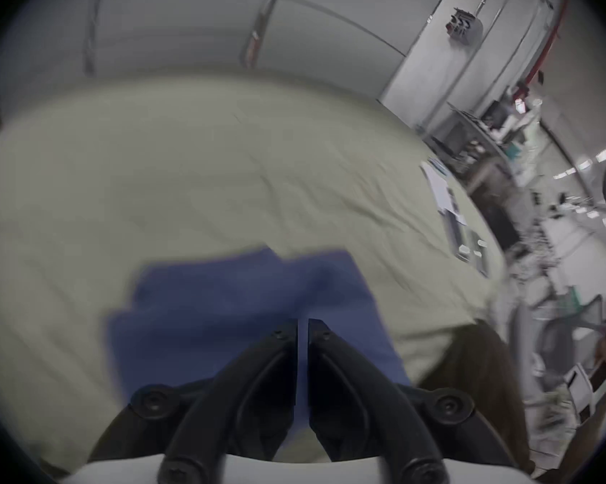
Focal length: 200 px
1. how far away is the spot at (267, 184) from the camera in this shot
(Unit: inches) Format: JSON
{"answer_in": 10.3}
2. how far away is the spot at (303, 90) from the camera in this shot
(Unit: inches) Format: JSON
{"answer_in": 20.5}
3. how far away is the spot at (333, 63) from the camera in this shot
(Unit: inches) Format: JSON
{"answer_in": 41.6}
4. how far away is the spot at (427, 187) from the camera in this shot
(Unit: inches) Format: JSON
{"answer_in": 18.5}
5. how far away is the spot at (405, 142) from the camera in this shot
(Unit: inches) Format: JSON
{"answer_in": 23.3}
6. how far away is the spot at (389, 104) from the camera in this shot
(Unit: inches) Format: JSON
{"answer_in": 79.5}
